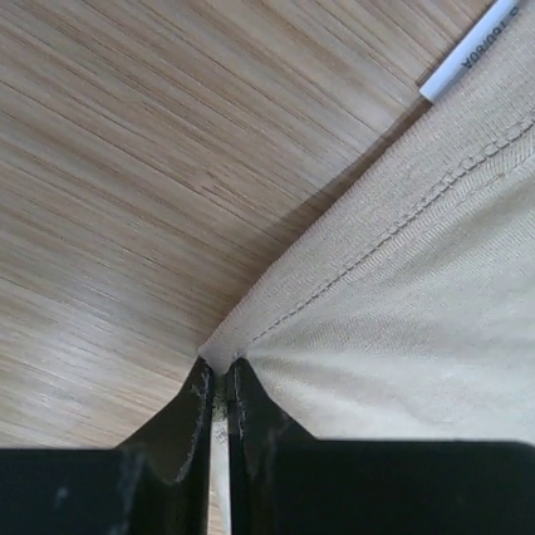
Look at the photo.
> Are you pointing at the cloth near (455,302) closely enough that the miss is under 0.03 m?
no
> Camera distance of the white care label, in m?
0.092
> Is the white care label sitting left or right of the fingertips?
right
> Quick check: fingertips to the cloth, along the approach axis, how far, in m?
0.008
